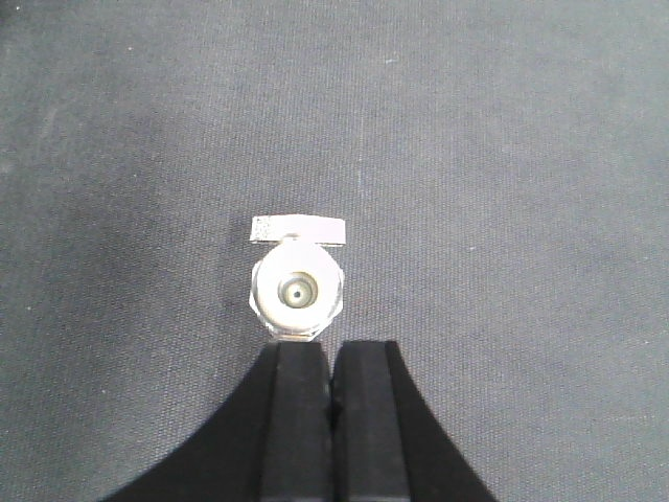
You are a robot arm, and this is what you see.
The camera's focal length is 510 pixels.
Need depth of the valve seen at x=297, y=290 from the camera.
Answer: 24.9 centimetres
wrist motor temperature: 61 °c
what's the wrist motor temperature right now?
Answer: 61 °c
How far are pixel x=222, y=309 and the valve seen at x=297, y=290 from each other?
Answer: 5.3 centimetres
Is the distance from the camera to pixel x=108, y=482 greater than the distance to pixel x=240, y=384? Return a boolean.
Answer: True
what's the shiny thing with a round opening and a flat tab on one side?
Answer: it looks like a small metal valve or pipe fitting.
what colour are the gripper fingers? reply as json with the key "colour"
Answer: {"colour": "black"}
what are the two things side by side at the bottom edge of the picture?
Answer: they look like the gripper's own fingers.
